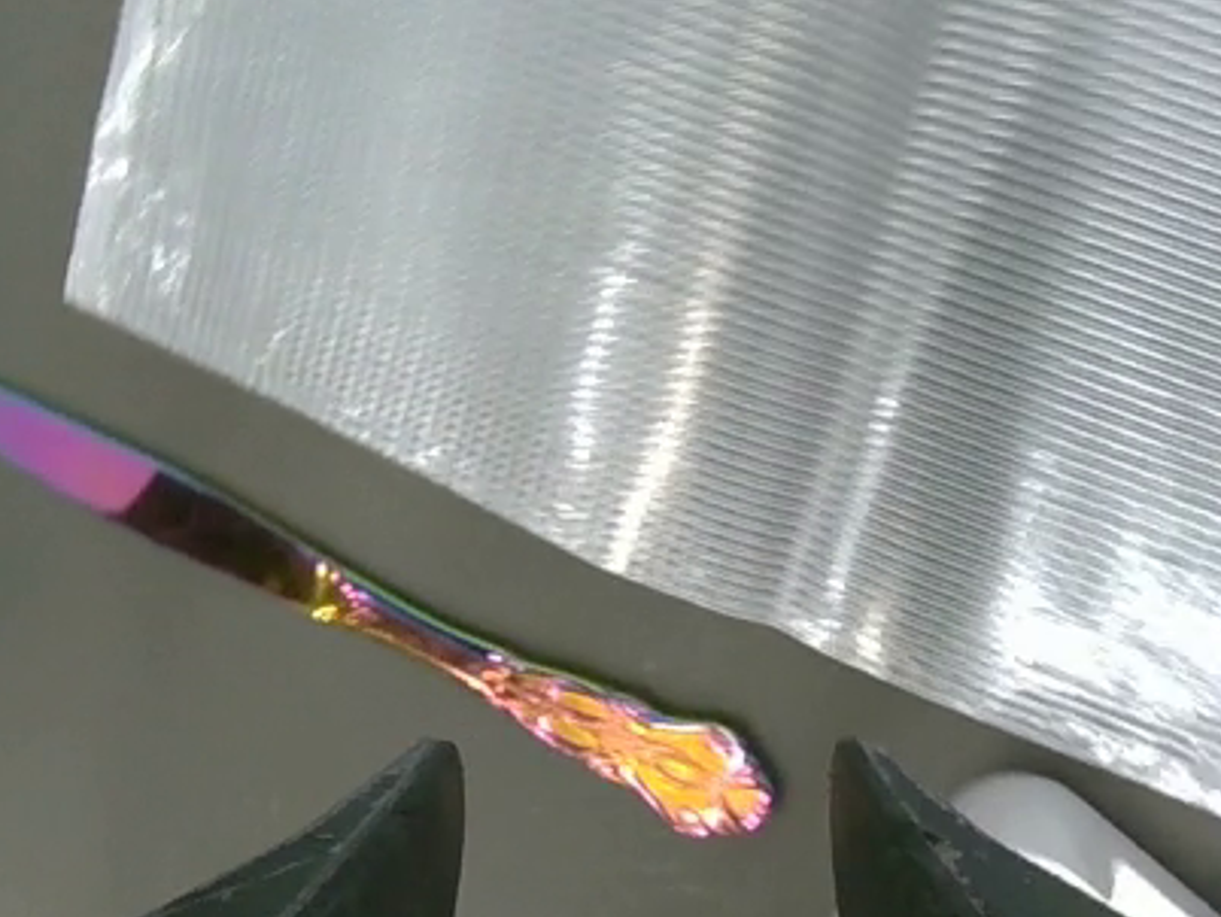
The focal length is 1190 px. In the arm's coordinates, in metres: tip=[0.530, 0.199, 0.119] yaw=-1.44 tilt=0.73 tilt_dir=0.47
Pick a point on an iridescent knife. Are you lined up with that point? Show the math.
Iridescent knife: pixel (697, 775)
Spot straight below the gripper: (784, 620)
Offset right in the picture ~ -0.018 m
Offset up in the picture ~ -0.034 m
Picture right, in the arm's axes = (cos(yaw), sin(yaw)) = (cos(-1.44), sin(-1.44)) = (0.130, -0.991)
Picture up, in the arm's axes = (-sin(yaw), cos(yaw)) = (0.991, 0.130)
Move = offset right * picture right + offset up * picture up = -0.018 * (0.130, -0.991) + (-0.034) * (0.991, 0.130) = (-0.036, 0.013) m
New position = tip + move = (0.530, 0.199) + (-0.036, 0.013) = (0.494, 0.212) m
Distance to move = sqrt((-0.036)**2 + 0.013**2) = 0.038 m
Lined up (within 0.02 m)? 0.038 >= 0.02, so no
